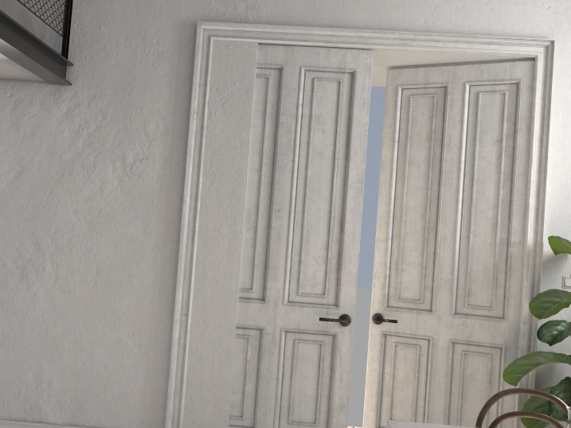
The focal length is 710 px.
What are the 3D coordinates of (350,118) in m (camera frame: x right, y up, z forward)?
(0.44, 0.64, 4.79)

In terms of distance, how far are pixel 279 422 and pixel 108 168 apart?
2.08 metres

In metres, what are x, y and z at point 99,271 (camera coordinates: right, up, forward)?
(-1.26, -0.39, 4.81)

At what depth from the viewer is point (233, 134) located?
15.8ft

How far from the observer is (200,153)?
4.80 meters

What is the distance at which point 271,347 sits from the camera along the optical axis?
4.70 m

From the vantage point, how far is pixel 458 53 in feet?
15.6

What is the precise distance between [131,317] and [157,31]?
1.96m

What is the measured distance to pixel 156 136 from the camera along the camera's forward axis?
4.85 m

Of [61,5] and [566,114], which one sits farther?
[61,5]

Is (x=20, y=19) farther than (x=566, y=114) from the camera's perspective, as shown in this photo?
Yes

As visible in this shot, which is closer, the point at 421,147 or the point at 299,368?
the point at 299,368

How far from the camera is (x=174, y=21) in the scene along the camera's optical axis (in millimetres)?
4898

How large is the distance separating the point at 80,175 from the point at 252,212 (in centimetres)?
121

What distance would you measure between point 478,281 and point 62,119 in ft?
10.0

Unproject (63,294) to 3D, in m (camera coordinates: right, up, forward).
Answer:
(-1.51, -0.55, 4.82)

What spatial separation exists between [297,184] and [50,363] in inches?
81.4

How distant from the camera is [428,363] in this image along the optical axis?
4.84 m

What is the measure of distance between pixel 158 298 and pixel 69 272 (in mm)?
643

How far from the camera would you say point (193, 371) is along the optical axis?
4.71 metres

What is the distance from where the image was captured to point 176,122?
4845mm
